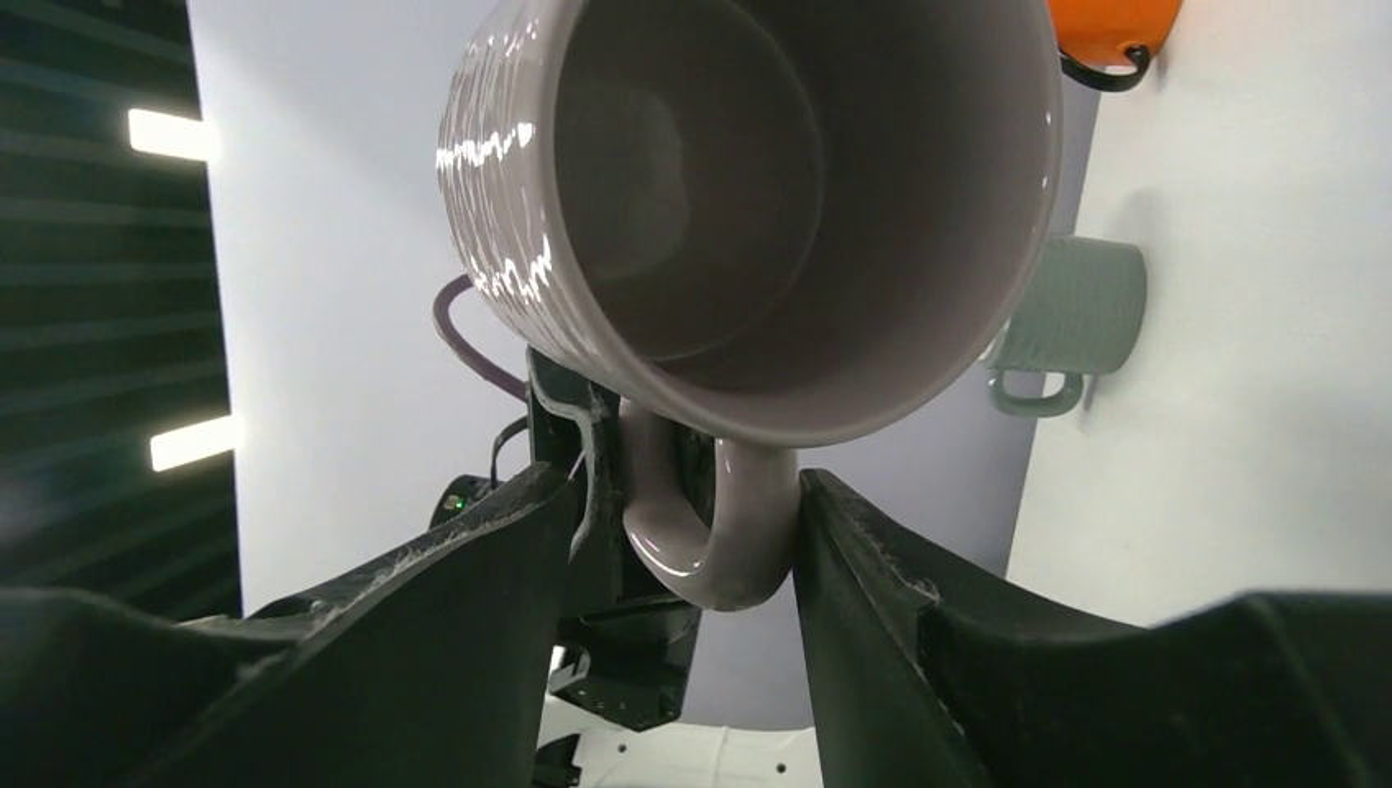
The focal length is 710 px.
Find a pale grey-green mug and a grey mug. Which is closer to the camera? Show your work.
Pale grey-green mug: at (1071, 332), depth ≈ 45.8 cm
Grey mug: at (746, 173), depth ≈ 16.4 cm
Depths: 16.4 < 45.8
Answer: grey mug
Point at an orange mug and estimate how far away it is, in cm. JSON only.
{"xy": [1128, 36], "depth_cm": 46.4}
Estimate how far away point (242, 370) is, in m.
0.85
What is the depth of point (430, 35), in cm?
71.7
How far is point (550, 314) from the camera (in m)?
0.10
